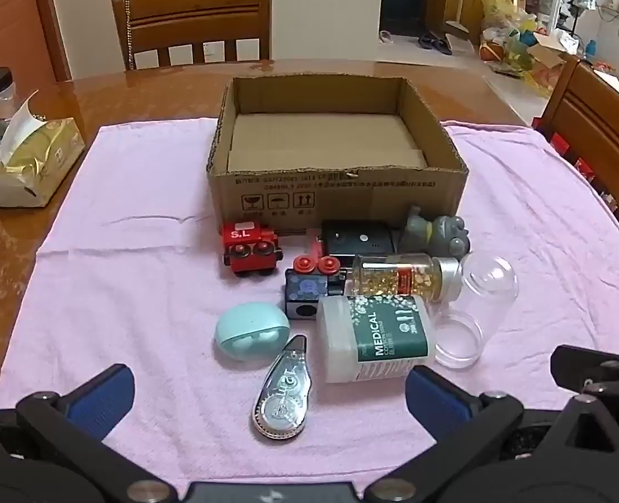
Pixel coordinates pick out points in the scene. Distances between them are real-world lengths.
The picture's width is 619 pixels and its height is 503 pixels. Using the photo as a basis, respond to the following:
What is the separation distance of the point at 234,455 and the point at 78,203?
349mm

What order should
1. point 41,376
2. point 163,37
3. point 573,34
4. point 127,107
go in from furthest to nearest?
1. point 573,34
2. point 163,37
3. point 127,107
4. point 41,376

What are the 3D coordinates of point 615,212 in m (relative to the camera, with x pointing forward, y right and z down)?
(0.551, 0.511, -0.069)

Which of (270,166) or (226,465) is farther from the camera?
(270,166)

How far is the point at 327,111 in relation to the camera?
22.69 inches

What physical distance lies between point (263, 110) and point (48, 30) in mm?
2011

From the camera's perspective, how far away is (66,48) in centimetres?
186.9

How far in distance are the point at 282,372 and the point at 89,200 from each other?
31.9 cm

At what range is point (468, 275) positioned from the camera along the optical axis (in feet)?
0.909

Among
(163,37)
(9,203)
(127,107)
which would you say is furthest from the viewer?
(163,37)

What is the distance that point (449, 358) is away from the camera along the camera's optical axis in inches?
12.86

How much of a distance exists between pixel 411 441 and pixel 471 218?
271 millimetres

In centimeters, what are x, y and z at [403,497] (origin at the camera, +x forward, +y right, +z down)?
(5.7, 1.6, 3.9)

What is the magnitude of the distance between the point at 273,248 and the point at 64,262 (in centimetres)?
22.0

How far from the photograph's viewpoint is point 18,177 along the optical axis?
1.320ft

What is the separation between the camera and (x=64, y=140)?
0.465 metres

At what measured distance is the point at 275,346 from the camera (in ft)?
1.043

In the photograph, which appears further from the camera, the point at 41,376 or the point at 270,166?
the point at 270,166

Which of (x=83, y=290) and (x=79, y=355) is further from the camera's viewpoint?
(x=83, y=290)

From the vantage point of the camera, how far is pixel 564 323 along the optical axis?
1.164ft

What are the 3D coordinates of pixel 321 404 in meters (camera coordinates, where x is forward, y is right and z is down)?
(0.296, 0.010, 0.113)

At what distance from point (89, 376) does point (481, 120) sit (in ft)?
2.154

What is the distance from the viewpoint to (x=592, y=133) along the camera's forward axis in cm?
60.0
